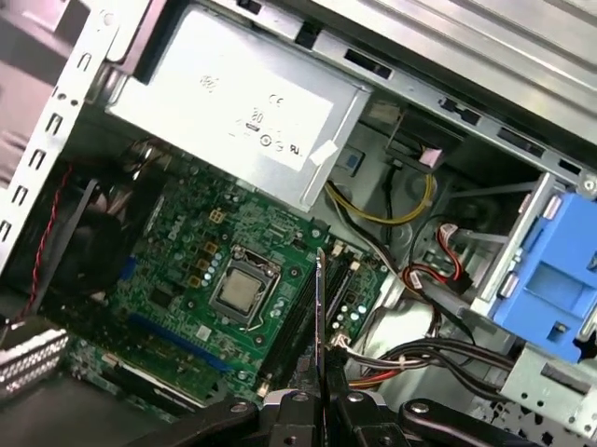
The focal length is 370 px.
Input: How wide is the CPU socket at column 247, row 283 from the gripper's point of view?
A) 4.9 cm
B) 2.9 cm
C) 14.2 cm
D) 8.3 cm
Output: A)
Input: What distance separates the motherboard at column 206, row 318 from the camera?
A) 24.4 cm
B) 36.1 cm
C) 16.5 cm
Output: B)
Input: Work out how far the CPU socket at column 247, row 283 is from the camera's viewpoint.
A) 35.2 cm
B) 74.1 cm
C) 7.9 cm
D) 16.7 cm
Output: A)
